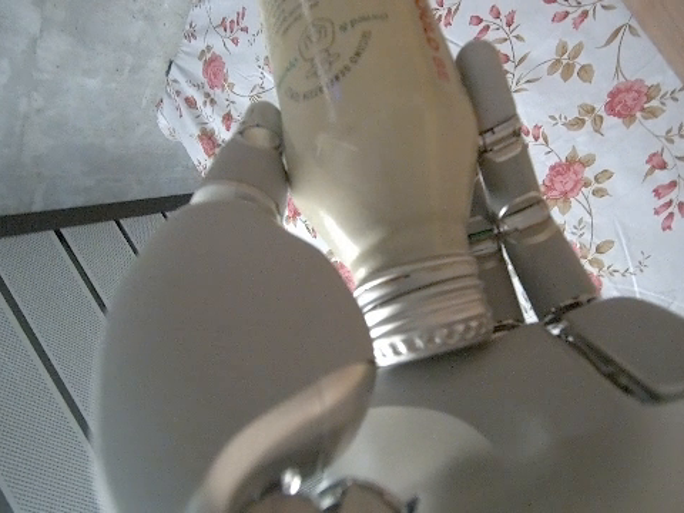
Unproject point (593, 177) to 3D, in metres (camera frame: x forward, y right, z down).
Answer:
(0.444, 0.380, -0.110)

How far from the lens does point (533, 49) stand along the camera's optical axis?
458 mm

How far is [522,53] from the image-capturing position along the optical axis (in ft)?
1.531

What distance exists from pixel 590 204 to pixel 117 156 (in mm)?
1507

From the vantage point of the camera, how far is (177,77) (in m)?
0.928

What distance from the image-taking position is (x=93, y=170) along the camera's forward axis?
128.8 cm

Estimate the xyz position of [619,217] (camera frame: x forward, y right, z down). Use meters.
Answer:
(0.436, 0.416, -0.054)

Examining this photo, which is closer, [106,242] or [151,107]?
[151,107]

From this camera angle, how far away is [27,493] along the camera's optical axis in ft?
3.089

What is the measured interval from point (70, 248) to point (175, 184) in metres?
0.494

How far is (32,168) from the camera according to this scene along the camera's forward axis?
3.740ft

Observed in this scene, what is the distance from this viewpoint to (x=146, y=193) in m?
1.565

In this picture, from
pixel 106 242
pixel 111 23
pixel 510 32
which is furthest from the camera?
pixel 106 242

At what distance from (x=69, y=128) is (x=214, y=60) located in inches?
23.58

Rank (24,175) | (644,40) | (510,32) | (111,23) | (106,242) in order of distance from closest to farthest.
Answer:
(644,40) → (510,32) → (111,23) → (24,175) → (106,242)

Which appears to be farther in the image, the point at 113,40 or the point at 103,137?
the point at 103,137

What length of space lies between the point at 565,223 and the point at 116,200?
5.520 ft

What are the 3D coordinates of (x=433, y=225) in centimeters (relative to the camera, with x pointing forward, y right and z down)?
(7.9, 2.4, -0.7)

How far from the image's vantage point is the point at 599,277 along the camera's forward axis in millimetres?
463

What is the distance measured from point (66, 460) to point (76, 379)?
0.724 feet

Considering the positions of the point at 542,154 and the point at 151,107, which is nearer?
the point at 542,154

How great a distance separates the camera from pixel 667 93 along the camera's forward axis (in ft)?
1.260

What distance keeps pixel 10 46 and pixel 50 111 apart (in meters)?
0.202
